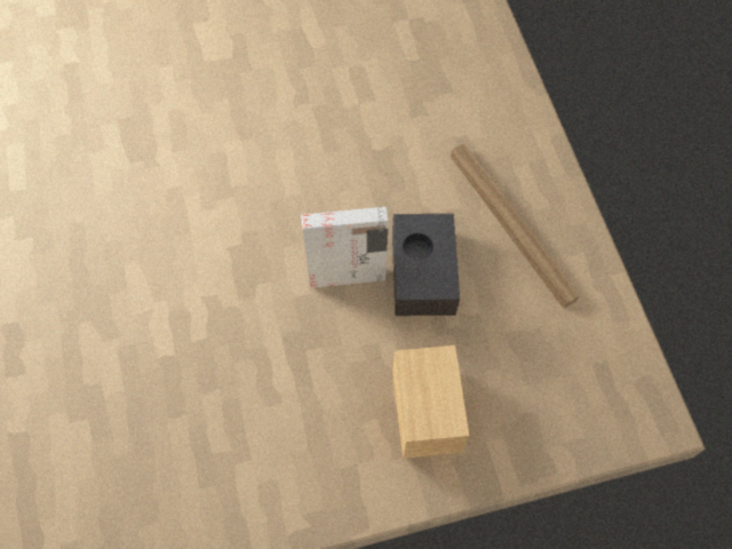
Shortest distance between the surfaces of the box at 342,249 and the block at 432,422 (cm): 8.1
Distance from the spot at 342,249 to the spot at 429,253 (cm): 8.5
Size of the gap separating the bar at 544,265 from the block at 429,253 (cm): 4.2
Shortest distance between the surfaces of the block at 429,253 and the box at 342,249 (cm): 0.7
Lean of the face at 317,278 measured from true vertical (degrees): 0
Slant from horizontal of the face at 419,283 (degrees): 0
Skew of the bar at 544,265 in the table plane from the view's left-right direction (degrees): 60
